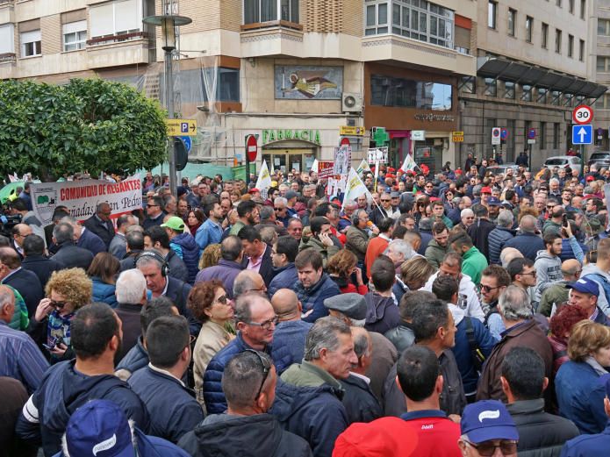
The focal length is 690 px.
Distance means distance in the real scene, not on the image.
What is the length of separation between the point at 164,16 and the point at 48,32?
76.7 ft

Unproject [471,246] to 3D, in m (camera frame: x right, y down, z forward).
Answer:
(1.78, 0.19, 7.33)

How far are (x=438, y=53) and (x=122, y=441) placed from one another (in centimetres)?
3122

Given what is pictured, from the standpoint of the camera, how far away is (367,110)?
2964 cm

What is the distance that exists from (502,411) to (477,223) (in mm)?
6817

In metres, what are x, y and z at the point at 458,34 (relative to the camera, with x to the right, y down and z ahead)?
(7.65, -9.66, 34.26)

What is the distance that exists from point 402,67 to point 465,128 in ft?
22.2

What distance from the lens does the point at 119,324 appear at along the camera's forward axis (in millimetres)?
3680

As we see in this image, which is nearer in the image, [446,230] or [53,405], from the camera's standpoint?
[53,405]

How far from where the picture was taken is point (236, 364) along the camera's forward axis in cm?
320

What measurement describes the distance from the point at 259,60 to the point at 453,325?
25061 mm

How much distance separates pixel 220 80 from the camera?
2731 centimetres

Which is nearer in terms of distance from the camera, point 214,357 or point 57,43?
point 214,357

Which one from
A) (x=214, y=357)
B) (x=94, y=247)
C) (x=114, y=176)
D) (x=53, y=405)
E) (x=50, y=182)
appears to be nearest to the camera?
(x=53, y=405)

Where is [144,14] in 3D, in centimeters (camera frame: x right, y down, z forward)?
(-657, -876, 2803)

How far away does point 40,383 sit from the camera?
371 cm

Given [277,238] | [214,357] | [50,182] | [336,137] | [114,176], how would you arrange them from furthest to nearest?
[336,137]
[114,176]
[50,182]
[277,238]
[214,357]

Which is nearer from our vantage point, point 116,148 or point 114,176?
point 116,148

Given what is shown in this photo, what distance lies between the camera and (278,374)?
14.0 ft

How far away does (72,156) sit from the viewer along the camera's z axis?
11.3 m

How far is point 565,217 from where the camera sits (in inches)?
359

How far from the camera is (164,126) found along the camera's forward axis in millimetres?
13225

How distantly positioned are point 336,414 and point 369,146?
90.2 ft
